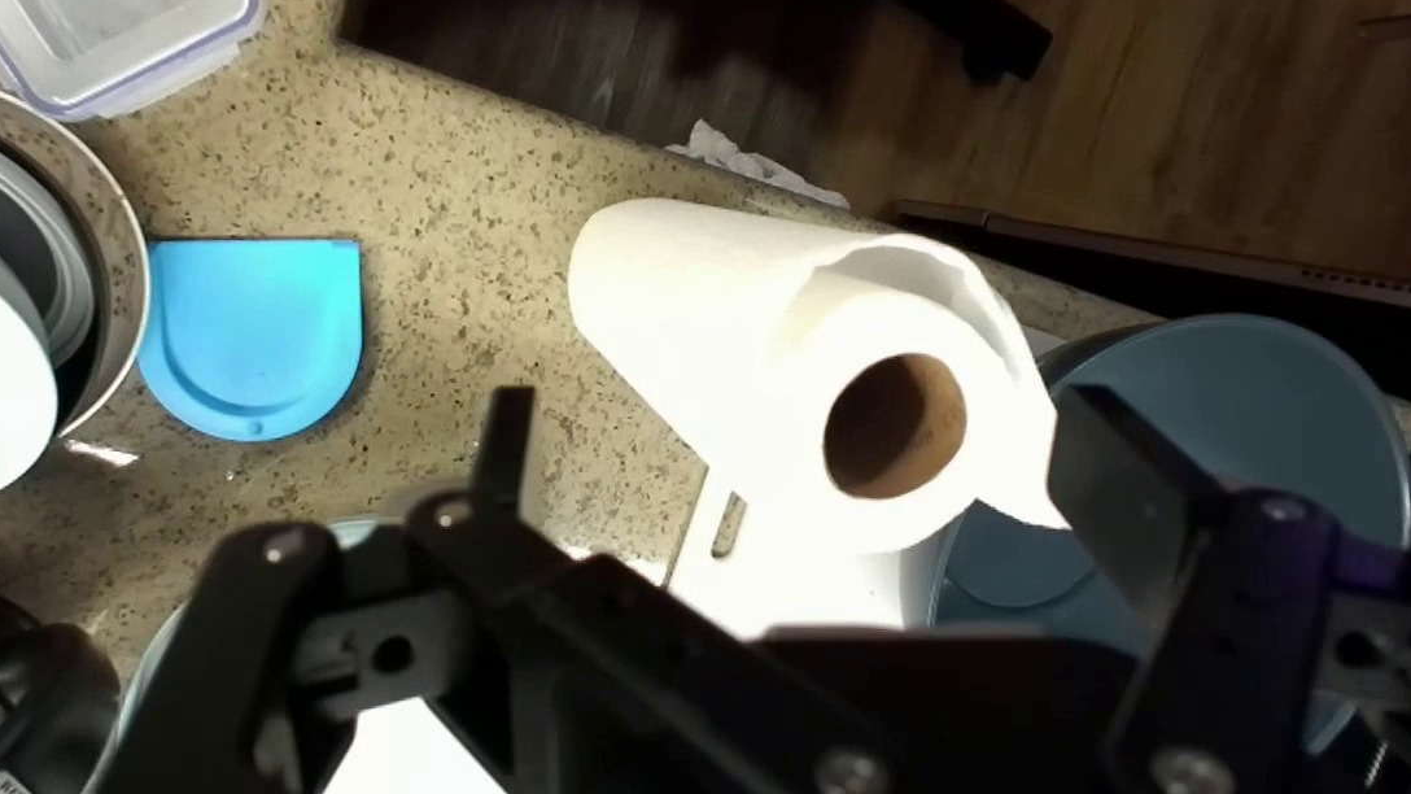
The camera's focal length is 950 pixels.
[request] Suppose the camera faces due south. Is the blue lid at (254,332) on the west or east side of the white paper towel roll at (682,302)?
[reply] east
[request] If you nudge a selection box from the blue lid at (254,332) to the white paper towel roll at (682,302) on this image using arrow keys, do you press left or right?
[reply] right
